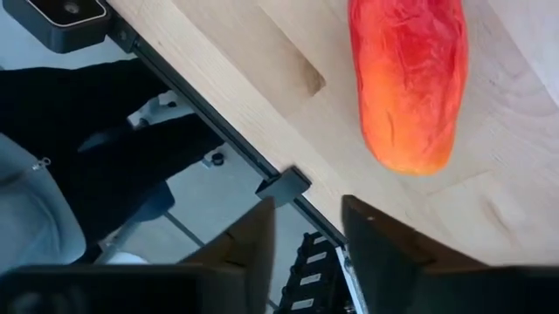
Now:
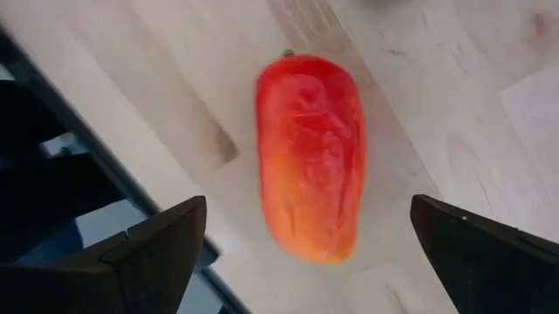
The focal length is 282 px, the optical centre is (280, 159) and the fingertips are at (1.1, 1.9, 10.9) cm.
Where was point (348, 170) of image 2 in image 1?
[450, 73]
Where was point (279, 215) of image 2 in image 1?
[378, 124]
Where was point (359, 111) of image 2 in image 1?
[460, 11]
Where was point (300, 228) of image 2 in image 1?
[400, 137]
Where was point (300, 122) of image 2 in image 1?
[400, 29]
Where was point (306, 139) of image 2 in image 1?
[405, 45]
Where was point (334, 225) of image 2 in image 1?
[434, 131]
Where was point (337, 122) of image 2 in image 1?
[438, 25]
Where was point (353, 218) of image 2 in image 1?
[453, 123]
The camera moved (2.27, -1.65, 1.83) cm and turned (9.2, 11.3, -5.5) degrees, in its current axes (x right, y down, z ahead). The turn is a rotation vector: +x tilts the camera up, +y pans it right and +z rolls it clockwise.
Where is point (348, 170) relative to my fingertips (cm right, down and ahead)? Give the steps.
Match in image 1: (450, 73)
Lens distortion: small
Without the rotation = (450, 73) rotated by (-9.2, -11.3, 5.5) degrees = (382, 138)
Parallax in x = 382 - 348 = 34 px
Pixels from centre = 382 - 280 = 102 px
Depth = (focal length * move right - pixels from centre * move ahead) / parallax = (282 * 2.27 - 102 * 1.83) / 34 = (640.14 - 186.66) / 34 = 453.48 / 34 = 13.3 cm
Right of the camera = (x - centre x) * depth / focal length = (348 - 280) * 13.3 / 282 = 3.2 cm
Down from the camera = (y - centre y) * depth / focal length = (170 - 159) * 13.3 / 282 = 0.5 cm
Offset = (right, down, depth) - fingertips = (3.2, 0.5, 13.3) - (1.1, 1.9, 10.9) = (2.1, -1.4, 2.4) cm
Between the fingers? no
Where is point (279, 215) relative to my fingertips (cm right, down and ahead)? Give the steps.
Match in image 1: (378, 124)
Lens distortion: small
Without the rotation = (378, 124) rotated by (-9.2, -11.3, 5.5) degrees = (319, 177)
Parallax in x = 319 - 279 = 40 px
Pixels from centre = 319 - 280 = 39 px
Depth = (focal length * move right - pixels from centre * move ahead) / parallax = (282 * 2.27 - 39 * 1.83) / 40 = (640.14 - 71.37) / 40 = 568.77 / 40 = 14.2 cm
Right of the camera = (x - centre x) * depth / focal length = (279 - 280) * 14.2 / 282 = -0.1 cm
Down from the camera = (y - centre y) * depth / focal length = (215 - 159) * 14.2 / 282 = 2.8 cm
Offset = (right, down, depth) - fingertips = (-0.1, 2.8, 14.2) - (1.1, 1.9, 10.9) = (-1.2, 0.9, 3.3) cm
Between the fingers? no
